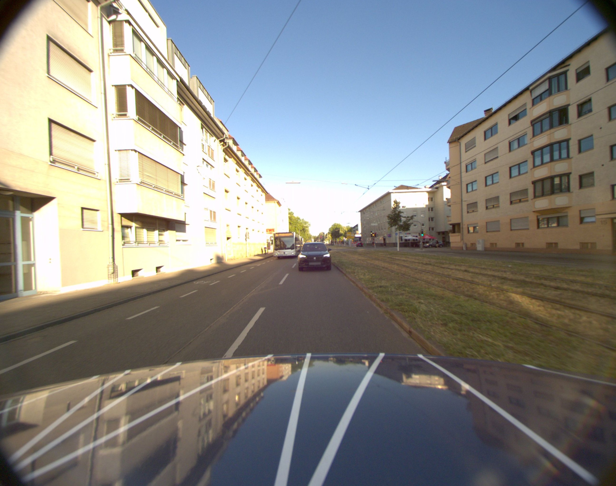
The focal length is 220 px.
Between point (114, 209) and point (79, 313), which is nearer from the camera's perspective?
point (79, 313)

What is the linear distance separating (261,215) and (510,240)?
108 feet

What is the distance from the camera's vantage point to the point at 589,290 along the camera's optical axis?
6756 millimetres

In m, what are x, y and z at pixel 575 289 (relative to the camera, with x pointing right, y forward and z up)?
(8.55, 6.95, -1.41)

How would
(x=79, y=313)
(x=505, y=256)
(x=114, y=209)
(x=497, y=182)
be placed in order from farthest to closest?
1. (x=497, y=182)
2. (x=505, y=256)
3. (x=114, y=209)
4. (x=79, y=313)

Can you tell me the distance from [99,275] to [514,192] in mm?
33347

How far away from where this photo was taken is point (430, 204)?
58232 millimetres

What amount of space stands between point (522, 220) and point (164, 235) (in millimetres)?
31300

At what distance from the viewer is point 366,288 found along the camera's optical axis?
7.50 metres

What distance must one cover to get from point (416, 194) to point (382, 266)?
50689mm

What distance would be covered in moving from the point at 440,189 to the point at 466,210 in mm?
30519

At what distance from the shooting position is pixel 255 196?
32.9 meters

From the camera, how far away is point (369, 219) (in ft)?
262

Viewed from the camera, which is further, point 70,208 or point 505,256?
point 505,256

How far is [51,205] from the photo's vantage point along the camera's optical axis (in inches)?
277

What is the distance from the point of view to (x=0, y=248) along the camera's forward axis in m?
7.13

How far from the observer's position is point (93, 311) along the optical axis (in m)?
5.78

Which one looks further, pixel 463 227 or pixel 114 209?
pixel 463 227

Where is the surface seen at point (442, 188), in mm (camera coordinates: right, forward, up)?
(33887, 54982, 14472)

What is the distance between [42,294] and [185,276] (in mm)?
5122

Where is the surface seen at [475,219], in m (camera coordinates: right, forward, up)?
(21.61, 28.08, 3.40)

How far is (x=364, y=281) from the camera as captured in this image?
30.0 ft

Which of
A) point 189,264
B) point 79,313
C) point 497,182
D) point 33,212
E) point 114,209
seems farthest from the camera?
point 497,182
